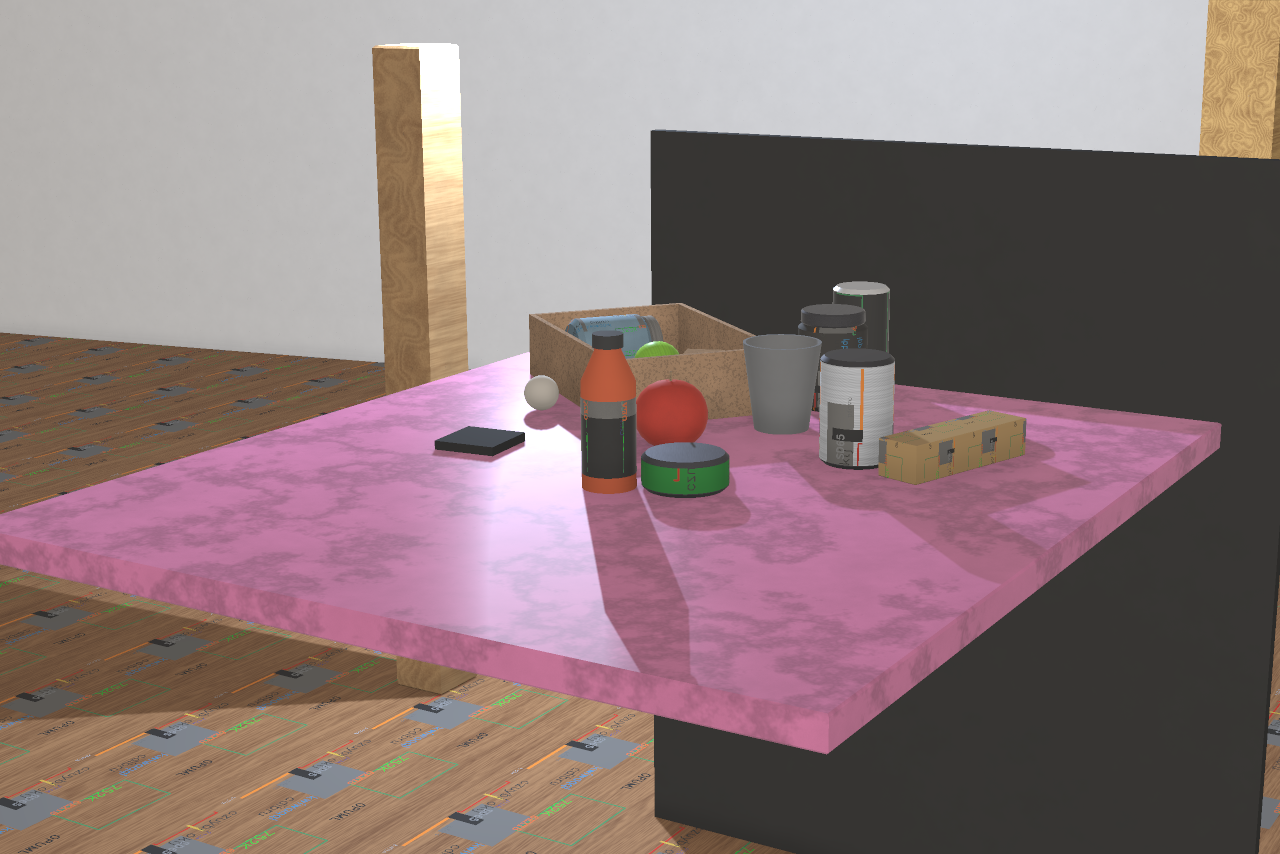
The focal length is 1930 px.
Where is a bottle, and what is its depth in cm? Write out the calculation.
Location: (608, 418)
Opposite edges: (607, 330), (609, 493)
Apparent size = sqrt((609 - 607)^2 + (493 - 330)^2) = 163 px
Real size ≈ 15.6 cm
Depth = focal length * real size / apparent size = 1930 * 15.6 / 163 = 184.7 cm
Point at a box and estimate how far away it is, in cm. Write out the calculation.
Location: (951, 447)
Opposite edges: (945, 421), (958, 472)
Apparent size = sqrt((958 - 945)^2 + (472 - 421)^2) = 53 px
Real size ≈ 5.5 cm
Depth = focal length * real size / apparent size = 1930 * 5.5 / 53 = 200.3 cm
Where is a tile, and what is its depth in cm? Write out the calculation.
Location: (480, 441)
Opposite edges: (444, 437), (515, 445)
Apparent size = sqrt((515 - 444)^2 + (445 - 437)^2) = 71 px
Real size ≈ 7.5 cm
Depth = focal length * real size / apparent size = 1930 * 7.5 / 71 = 203.9 cm
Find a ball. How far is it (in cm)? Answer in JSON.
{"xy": [541, 392], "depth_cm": 216.0}
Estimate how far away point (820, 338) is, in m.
2.138
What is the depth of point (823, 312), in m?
2.148
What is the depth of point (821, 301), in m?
2.627
